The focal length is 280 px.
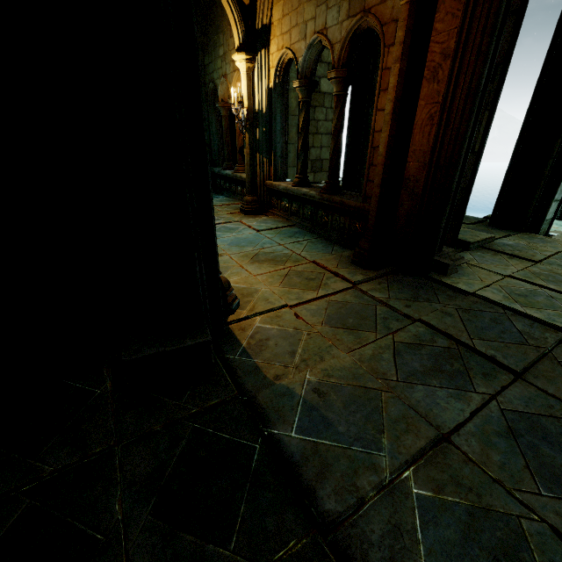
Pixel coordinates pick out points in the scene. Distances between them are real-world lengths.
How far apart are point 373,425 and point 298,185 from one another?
16.2 feet

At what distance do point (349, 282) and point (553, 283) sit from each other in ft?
8.39

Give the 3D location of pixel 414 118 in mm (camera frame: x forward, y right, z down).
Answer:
(3342, 1582, -1927)

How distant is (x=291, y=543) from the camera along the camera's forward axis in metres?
1.29

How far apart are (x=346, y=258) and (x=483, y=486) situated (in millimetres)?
3169

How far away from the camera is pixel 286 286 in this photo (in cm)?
358

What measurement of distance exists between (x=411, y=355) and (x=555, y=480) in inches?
42.4

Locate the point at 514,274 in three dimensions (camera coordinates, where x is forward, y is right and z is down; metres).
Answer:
(3.78, 3.14, -0.09)

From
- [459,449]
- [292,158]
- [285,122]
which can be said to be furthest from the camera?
[292,158]

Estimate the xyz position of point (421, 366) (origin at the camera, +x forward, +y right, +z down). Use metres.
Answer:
(2.33, 1.17, 0.71)

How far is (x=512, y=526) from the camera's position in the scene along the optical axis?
1.36 m

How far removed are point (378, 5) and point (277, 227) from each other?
359 cm

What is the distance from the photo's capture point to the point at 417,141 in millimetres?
3342

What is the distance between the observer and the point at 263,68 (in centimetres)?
578

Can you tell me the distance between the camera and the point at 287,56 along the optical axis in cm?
534

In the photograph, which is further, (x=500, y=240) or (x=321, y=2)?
(x=500, y=240)

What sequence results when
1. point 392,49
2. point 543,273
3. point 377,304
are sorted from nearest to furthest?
point 377,304 → point 392,49 → point 543,273

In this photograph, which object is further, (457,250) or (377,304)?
(457,250)

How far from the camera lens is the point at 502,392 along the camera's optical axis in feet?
6.88

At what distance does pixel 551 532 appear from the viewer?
4.41ft

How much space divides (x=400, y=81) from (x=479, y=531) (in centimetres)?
386

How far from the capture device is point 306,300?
3.27 metres
